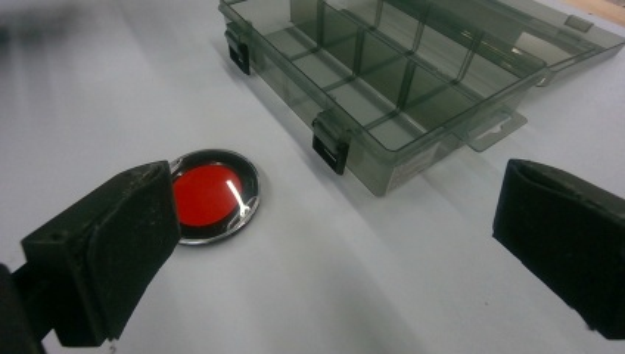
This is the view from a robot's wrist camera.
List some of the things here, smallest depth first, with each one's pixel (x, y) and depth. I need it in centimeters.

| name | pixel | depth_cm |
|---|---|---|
| red round disc | [204, 196] | 17.6 |
| clear plastic compartment box | [385, 90] | 22.8 |

